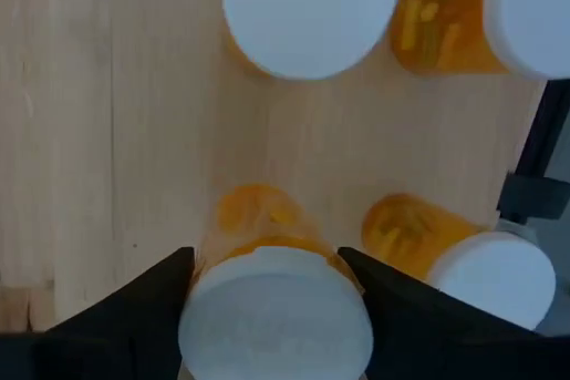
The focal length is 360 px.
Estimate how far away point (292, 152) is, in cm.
17.8
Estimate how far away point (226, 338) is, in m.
0.079
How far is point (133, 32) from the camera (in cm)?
15.2
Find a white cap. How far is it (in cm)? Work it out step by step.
Location: (275, 331)
Edges: (180, 322), (369, 322)
Size in pixels = 369 − 180 = 189 px
Real size ≈ 4.1 cm
Distance from the camera = focal length × real size ÷ size in pixels = 360 × 4.1 ÷ 189 = 7.8 cm
